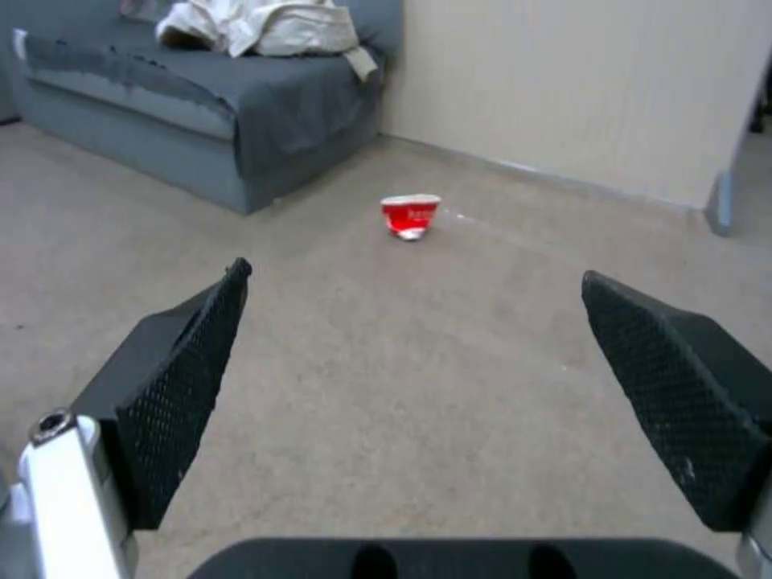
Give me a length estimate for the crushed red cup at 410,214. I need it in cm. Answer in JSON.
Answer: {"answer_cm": 12.9}
